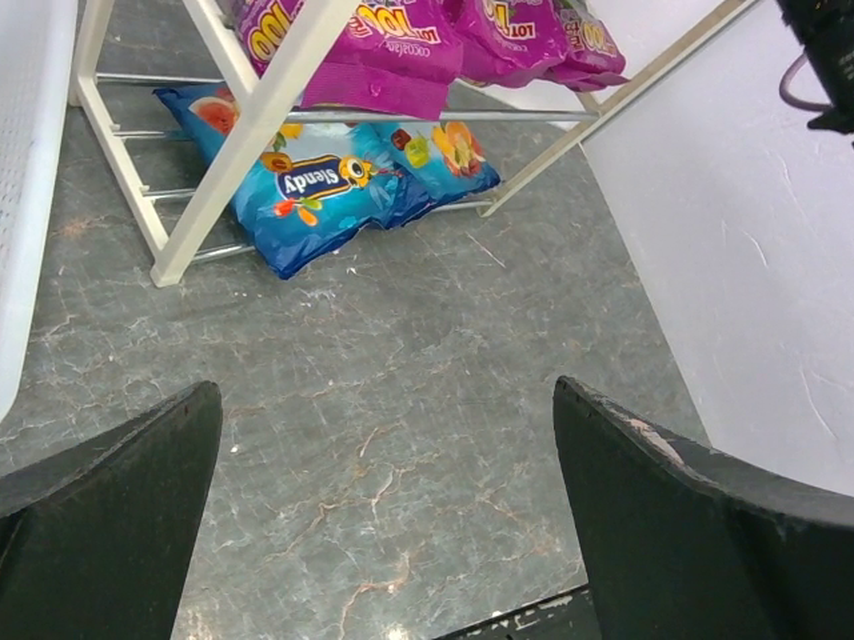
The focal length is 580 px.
### Is the tool tip left of the magenta bag seen at (x=510, y=30)? (yes/no)
yes

### Measured only along the gripper's pointing direction, how far away from the fingertips is the magenta bag seen at (x=510, y=30)? A rough figure will do.
about 36cm

